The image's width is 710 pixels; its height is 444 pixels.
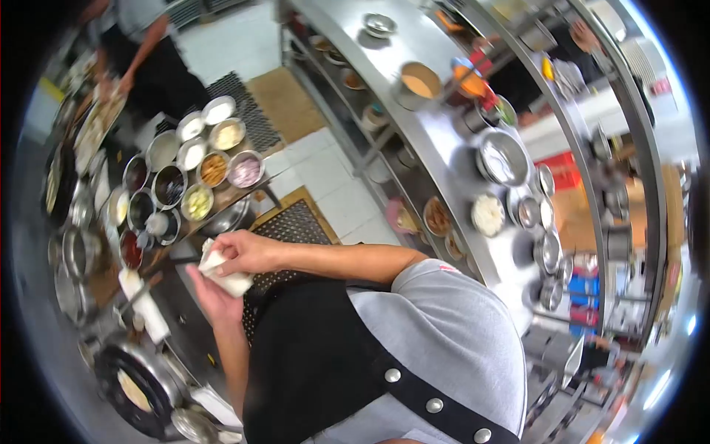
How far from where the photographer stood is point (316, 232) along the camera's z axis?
152.5 cm

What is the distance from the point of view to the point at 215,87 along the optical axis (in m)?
1.401

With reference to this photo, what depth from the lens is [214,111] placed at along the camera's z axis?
26.51 inches

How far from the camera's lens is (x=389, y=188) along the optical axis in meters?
1.467

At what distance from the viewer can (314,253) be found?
384mm

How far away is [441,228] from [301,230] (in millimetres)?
911

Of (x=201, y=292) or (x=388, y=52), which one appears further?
(x=388, y=52)

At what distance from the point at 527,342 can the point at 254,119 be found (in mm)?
3188

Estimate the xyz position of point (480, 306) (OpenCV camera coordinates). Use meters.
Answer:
(0.129, 0.087, 0.205)

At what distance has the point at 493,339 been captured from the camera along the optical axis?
161mm

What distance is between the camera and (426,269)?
1.092 feet

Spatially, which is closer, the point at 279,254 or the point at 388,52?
the point at 279,254

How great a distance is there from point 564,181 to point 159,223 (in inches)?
126.16

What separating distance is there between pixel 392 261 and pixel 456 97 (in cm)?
87.4

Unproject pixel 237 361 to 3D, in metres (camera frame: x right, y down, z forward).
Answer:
(-0.248, 0.283, 0.356)

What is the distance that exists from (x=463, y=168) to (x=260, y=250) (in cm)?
79.4

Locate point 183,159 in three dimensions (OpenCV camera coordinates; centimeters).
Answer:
(-61.8, -22.5, 60.3)

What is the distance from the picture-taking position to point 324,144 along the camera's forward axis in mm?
1539

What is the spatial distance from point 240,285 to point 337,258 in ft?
0.636

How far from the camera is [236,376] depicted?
35.2 centimetres
